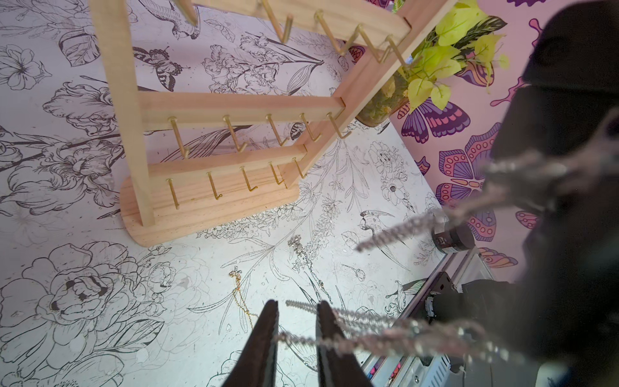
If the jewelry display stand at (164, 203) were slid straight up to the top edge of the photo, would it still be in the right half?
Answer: no
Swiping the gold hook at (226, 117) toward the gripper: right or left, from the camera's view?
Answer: right
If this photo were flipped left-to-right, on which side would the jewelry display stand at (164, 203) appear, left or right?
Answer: right
